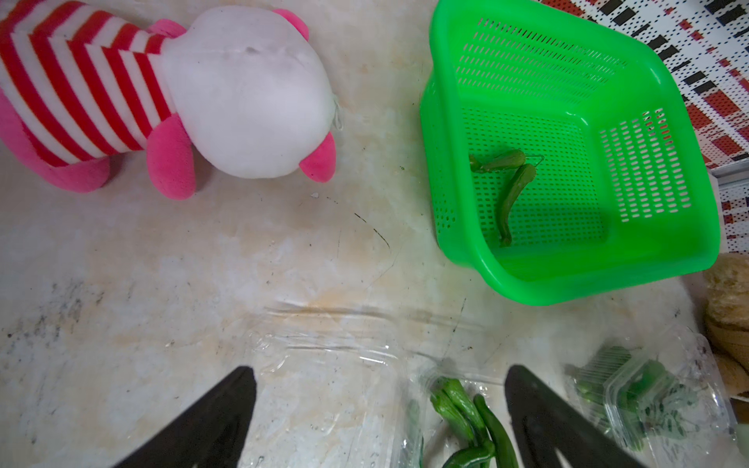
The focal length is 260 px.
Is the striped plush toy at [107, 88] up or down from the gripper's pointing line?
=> Go up.
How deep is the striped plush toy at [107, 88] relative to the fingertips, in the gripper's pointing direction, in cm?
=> Still 10 centimeters.
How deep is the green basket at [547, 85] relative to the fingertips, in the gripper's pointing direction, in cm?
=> Still 33 centimeters.
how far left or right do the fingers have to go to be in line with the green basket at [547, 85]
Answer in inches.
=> Roughly 9 inches right.
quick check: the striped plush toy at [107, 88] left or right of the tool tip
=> For the striped plush toy at [107, 88], it's left.
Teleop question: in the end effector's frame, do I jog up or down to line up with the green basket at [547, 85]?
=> Move the gripper up.
